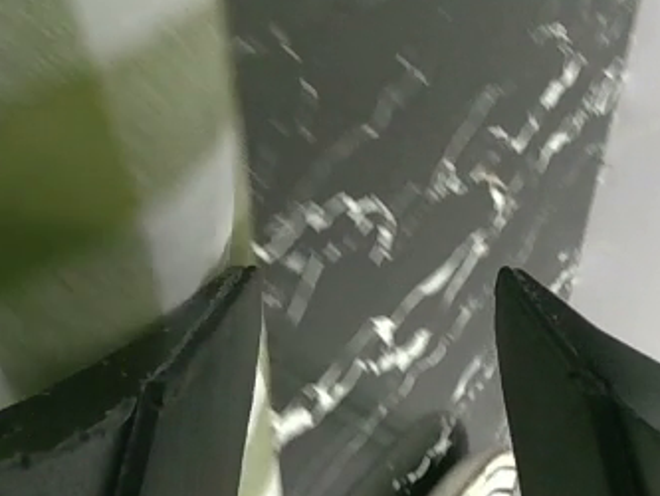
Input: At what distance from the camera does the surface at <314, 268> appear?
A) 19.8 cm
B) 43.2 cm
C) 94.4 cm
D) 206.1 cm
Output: A)
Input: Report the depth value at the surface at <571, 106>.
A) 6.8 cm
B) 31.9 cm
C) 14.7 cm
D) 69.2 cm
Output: B)
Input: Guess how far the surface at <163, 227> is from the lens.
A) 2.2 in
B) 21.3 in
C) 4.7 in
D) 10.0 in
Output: C)
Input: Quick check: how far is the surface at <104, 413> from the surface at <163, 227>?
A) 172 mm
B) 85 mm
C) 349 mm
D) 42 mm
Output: D)
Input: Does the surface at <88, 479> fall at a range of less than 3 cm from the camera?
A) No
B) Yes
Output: A)
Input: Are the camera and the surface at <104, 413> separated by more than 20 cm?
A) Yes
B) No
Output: B)
